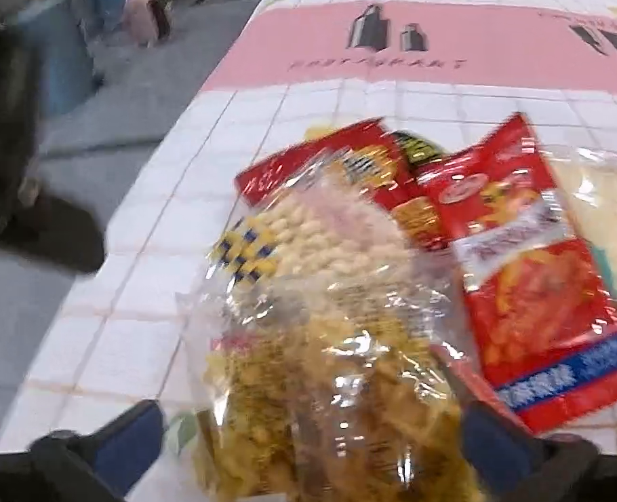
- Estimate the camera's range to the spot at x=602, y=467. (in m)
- 0.075 m.
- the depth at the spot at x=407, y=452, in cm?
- 13.1 cm.
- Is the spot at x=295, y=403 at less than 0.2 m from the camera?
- Yes.
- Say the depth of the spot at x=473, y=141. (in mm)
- 315 mm.
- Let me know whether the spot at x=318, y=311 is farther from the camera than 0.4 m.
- No.
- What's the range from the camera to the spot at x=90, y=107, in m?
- 1.531 m.
